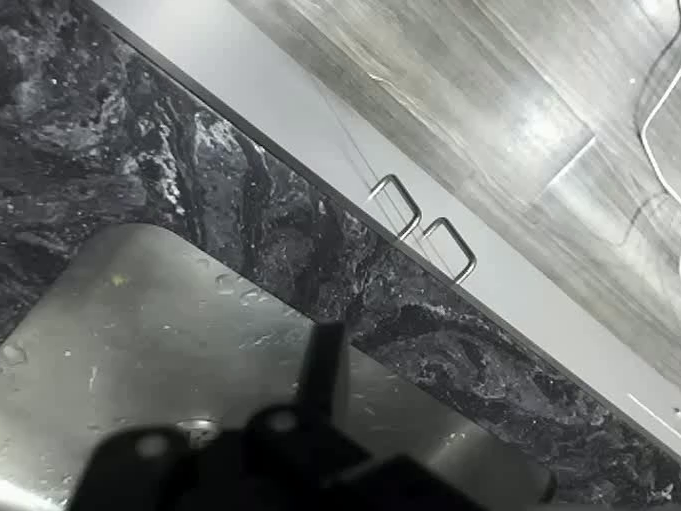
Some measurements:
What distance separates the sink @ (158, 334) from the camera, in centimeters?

71.8 centimeters.

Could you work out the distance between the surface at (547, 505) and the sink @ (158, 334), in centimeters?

42.6 centimeters.

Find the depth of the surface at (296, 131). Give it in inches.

28.8 inches.

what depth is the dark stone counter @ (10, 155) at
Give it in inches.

18.5 inches.

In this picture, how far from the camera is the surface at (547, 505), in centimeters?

73.5 centimeters.

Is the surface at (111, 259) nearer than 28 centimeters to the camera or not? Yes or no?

No.

